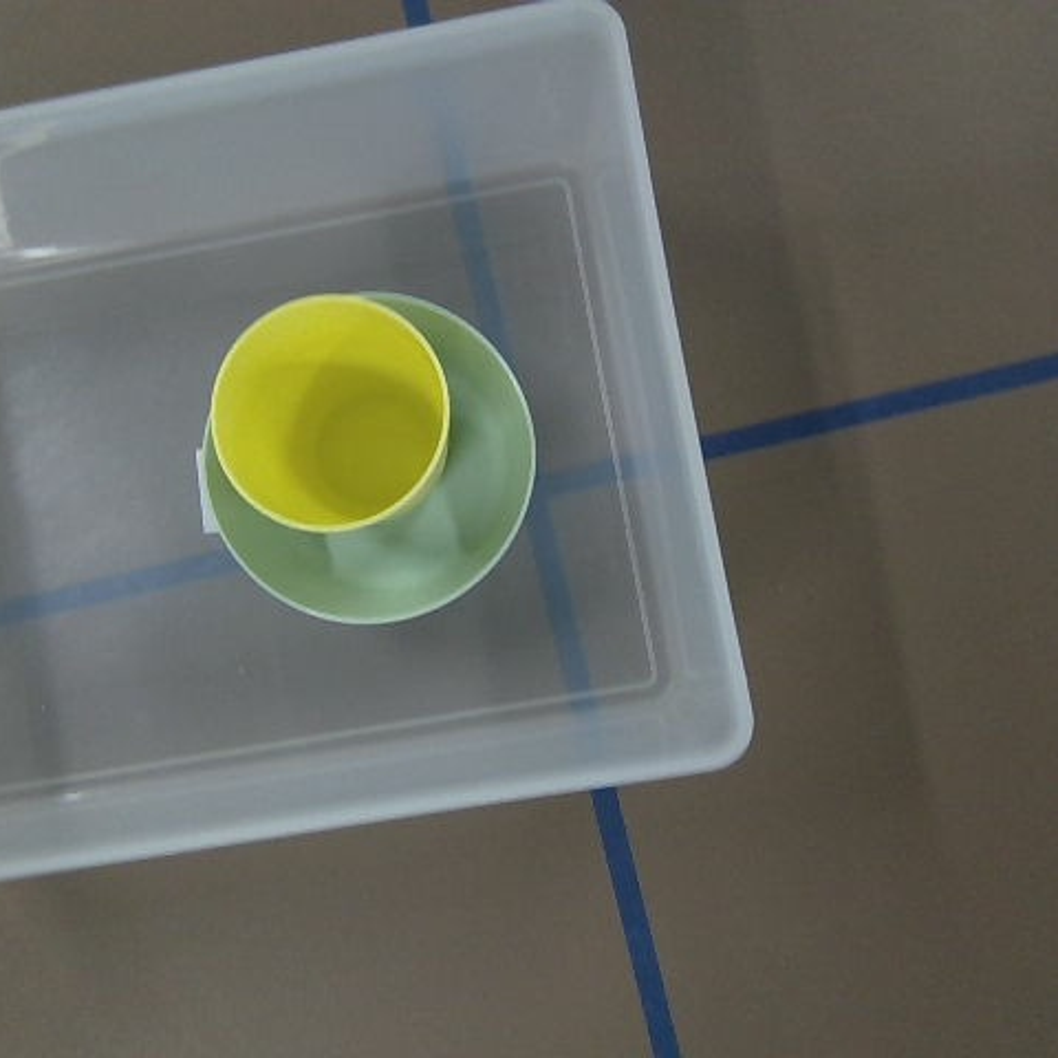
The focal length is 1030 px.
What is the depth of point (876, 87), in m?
0.410
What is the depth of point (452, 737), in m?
0.398
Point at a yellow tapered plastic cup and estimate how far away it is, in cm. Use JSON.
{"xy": [329, 417], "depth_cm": 40.9}
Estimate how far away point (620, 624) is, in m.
0.404
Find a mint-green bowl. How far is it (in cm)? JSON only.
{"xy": [406, 567], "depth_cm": 40.8}
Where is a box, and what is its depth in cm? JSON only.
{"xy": [34, 673], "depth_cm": 41.5}
